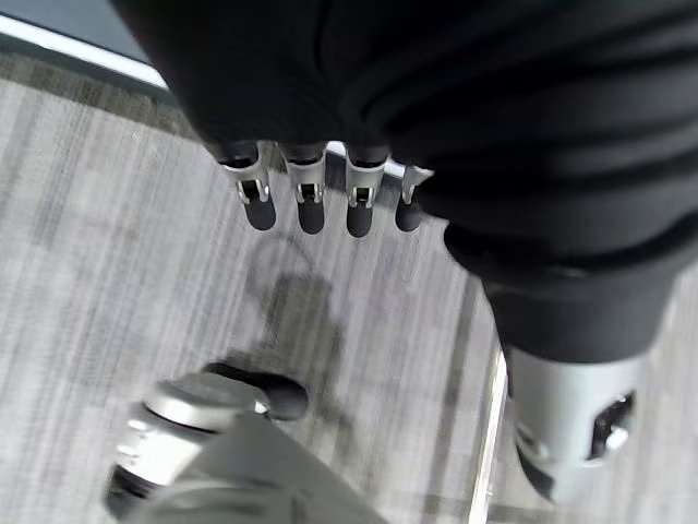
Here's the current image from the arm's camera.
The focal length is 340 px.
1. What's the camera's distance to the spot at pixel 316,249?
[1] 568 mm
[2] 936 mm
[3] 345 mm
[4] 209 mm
[1] 568 mm
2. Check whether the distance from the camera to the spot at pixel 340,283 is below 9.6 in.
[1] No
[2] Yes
[1] No
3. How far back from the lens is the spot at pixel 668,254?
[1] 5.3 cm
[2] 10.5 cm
[1] 5.3 cm
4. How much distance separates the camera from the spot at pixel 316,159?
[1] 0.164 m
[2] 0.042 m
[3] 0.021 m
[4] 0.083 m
[1] 0.164 m
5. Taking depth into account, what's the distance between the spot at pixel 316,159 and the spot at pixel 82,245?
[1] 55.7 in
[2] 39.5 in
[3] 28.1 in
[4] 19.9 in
[4] 19.9 in
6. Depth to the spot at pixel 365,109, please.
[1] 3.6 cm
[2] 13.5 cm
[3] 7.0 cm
[3] 7.0 cm
